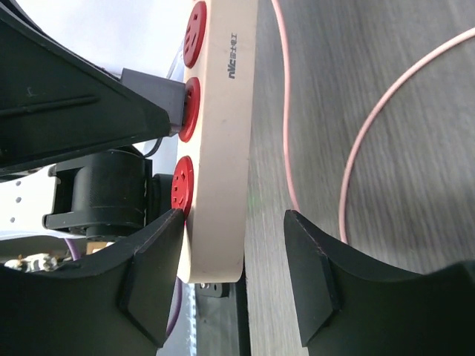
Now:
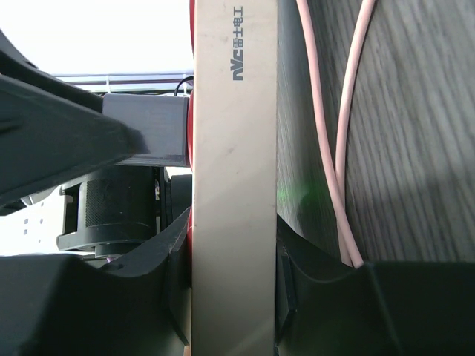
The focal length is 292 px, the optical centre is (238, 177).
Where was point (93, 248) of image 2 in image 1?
[84, 230]
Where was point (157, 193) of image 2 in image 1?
[146, 188]
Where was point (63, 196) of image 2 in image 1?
[53, 178]
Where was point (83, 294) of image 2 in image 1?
on the gripper
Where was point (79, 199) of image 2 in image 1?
[78, 182]
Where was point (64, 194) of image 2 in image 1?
[54, 176]
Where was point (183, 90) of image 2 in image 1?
hidden
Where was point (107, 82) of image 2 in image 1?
hidden
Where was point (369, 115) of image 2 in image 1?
[372, 150]
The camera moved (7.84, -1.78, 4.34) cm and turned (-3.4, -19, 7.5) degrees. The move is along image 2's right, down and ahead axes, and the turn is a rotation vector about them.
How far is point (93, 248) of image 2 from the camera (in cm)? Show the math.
Same point in image 1: (84, 230)
Lens distortion: small
With the camera's turn undone = (84, 230) rotated by (3.4, 19, -7.5) degrees = (199, 219)
Disparity in x = 199 - 93 = 106 px
Pixels from centre = 199 - 238 = -39 px
Depth = (focal length · move right - pixels from centre · move ahead) / disparity = (292 · 7.84 - (-39) · 4.34) / 106 = (2289.28 - (-169.26)) / 106 = 2458.54 / 106 = 23.2 cm
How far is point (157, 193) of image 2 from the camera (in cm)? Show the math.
Same point in image 1: (146, 188)
Lens distortion: small
With the camera's turn undone = (146, 188) rotated by (3.4, 19, -7.5) degrees = (247, 176)
Disparity in x = 247 - 157 = 90 px
Pixels from centre = 247 - 238 = 9 px
Depth = (focal length · move right - pixels from centre · move ahead) / disparity = (292 · 7.84 - 9 · 4.34) / 90 = (2289.28 - 39.06) / 90 = 2250.22 / 90 = 25.0 cm
